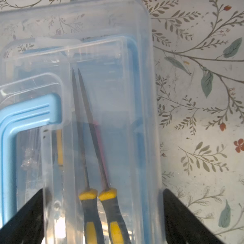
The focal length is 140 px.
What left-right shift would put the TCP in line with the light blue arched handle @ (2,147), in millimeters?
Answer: left by 72 millimeters
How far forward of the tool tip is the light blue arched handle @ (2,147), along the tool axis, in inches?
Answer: roughly 0.7 inches
